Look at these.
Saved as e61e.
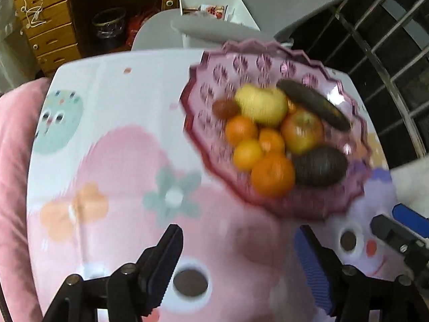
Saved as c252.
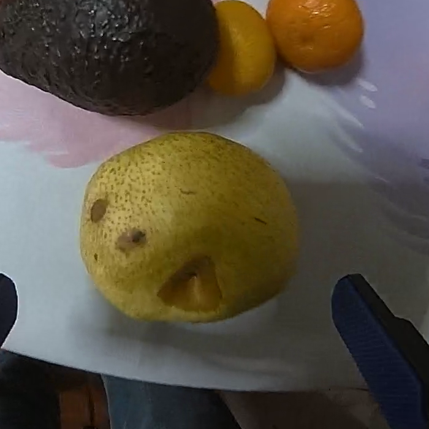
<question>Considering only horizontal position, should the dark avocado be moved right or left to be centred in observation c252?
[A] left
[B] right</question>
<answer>B</answer>
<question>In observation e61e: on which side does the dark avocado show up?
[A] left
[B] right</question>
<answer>B</answer>
